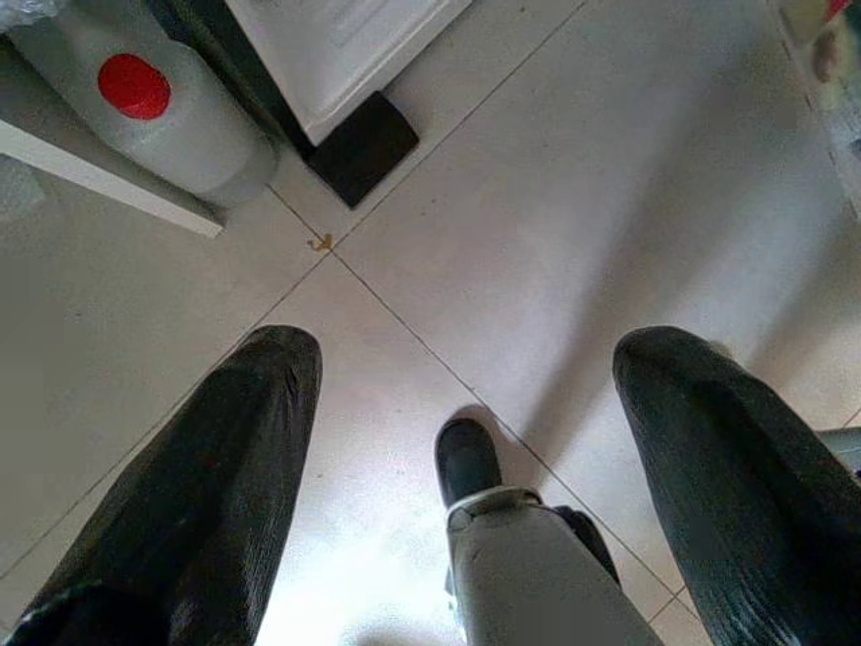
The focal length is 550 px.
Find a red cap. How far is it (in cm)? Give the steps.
Position in the image: (136, 88)
Edges: (117, 111), (149, 66)
Size in pixels = sqrt((149 - 117)^2 + (111 - 66)^2) = 55 px
Real size: about 3.8 cm
Depth = focal length * real size / size in pixels = 550 * 3.8 / 55 = 38.0 cm
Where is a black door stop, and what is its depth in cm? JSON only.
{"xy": [361, 147], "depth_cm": 58.0}
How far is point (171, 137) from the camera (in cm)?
42.3
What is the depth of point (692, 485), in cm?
7.5
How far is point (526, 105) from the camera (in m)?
0.627
